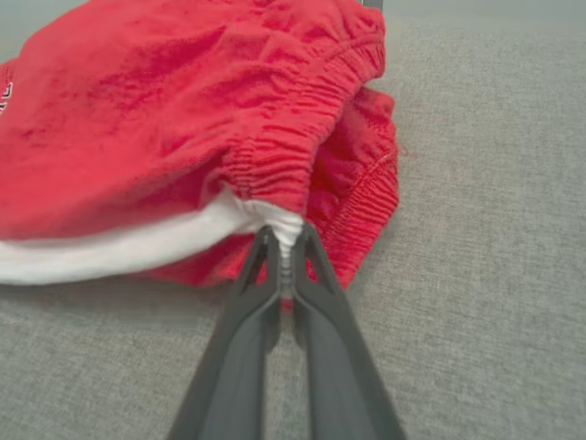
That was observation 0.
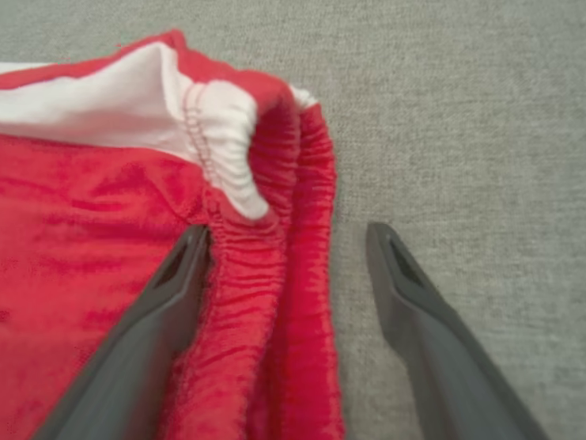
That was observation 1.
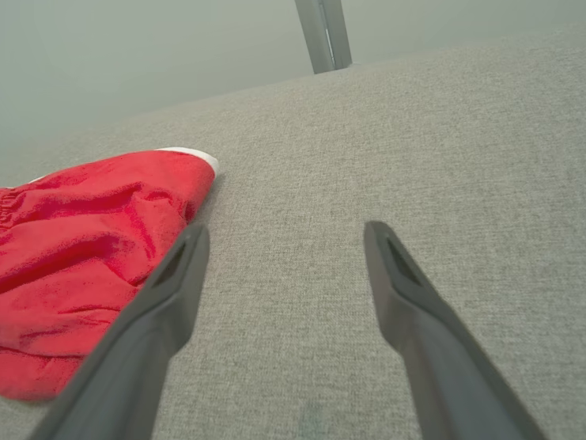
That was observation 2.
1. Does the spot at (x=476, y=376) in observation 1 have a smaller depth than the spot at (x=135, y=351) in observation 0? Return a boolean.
True
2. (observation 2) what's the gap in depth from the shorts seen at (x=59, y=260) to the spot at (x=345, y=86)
0.130 meters
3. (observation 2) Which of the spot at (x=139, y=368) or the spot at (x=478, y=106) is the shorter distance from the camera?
The spot at (x=139, y=368)
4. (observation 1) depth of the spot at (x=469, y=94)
0.115 meters
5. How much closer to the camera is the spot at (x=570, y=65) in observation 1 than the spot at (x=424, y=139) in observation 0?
0.082 meters
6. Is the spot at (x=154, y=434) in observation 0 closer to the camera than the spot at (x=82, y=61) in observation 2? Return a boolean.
True
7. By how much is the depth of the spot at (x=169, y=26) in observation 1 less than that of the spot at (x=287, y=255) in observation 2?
0.048 meters
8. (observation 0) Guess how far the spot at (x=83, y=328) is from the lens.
0.150 meters
